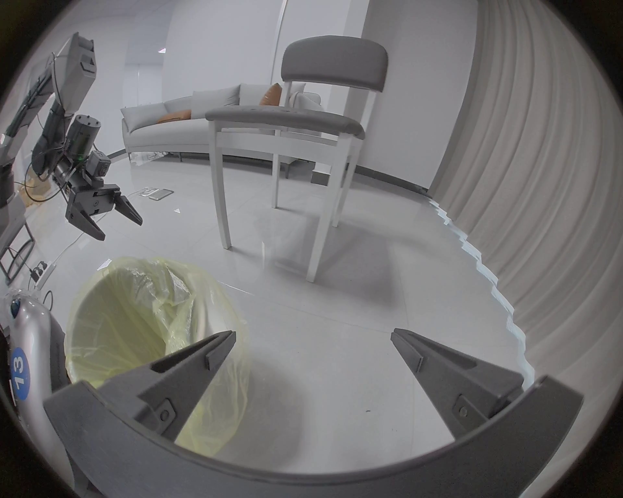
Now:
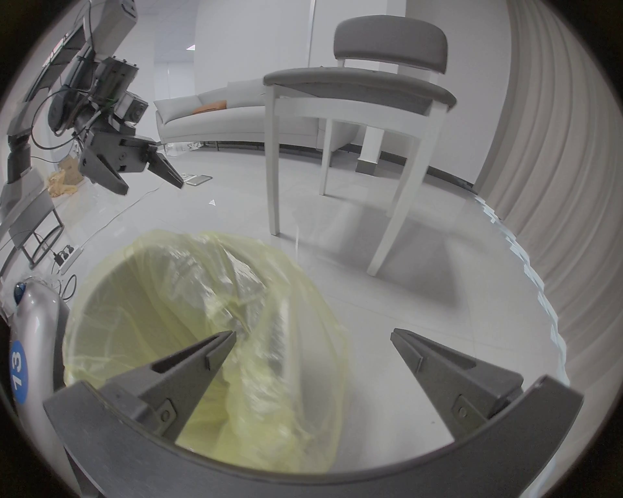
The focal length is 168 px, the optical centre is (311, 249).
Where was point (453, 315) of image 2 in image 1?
[389, 313]
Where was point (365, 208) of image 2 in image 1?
[313, 219]
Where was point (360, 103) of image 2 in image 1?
[282, 138]
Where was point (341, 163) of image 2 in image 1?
[299, 173]
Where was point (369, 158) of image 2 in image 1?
[323, 170]
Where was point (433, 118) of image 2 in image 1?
[341, 148]
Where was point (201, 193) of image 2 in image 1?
[162, 208]
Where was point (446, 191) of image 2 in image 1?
[399, 197]
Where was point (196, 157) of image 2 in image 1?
[160, 167]
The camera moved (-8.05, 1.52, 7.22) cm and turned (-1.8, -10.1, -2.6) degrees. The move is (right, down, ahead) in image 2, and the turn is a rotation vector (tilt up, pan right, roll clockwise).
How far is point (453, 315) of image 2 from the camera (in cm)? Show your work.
Same point in image 1: (389, 313)
Lens distortion: too large to triangulate
Depth ≈ 35.8 cm
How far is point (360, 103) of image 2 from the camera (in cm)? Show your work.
Same point in image 1: (282, 138)
Lens distortion: too large to triangulate
Depth ≈ 22.6 cm
